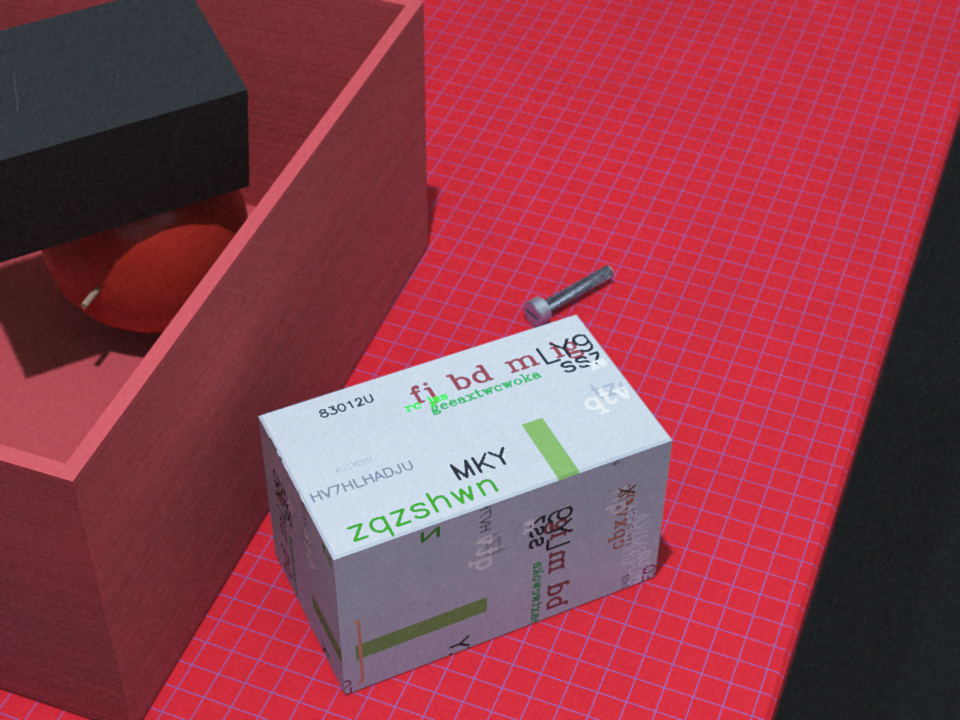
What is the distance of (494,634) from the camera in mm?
553

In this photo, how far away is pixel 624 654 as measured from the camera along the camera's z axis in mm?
551

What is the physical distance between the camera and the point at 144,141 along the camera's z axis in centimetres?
56.0

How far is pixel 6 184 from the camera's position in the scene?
54.5 centimetres

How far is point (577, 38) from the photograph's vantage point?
2.699ft

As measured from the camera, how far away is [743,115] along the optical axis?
2.546 ft

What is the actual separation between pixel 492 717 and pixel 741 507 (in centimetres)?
12.9

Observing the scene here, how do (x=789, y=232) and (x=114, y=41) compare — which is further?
(x=789, y=232)

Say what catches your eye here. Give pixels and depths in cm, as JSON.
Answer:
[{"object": "box", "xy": [464, 498], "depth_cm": 50.6}]

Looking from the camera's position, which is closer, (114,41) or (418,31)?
(114,41)

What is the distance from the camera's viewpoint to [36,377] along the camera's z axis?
0.638m

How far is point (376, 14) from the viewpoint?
624mm

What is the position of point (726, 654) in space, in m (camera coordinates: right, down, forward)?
(0.083, 0.099, 0.551)

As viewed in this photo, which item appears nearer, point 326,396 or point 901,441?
point 326,396

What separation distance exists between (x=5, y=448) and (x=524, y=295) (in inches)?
11.02

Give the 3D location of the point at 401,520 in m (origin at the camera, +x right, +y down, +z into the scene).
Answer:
(-0.024, 0.049, 0.500)

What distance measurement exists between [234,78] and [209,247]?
0.074 meters

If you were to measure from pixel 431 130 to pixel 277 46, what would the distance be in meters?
0.129
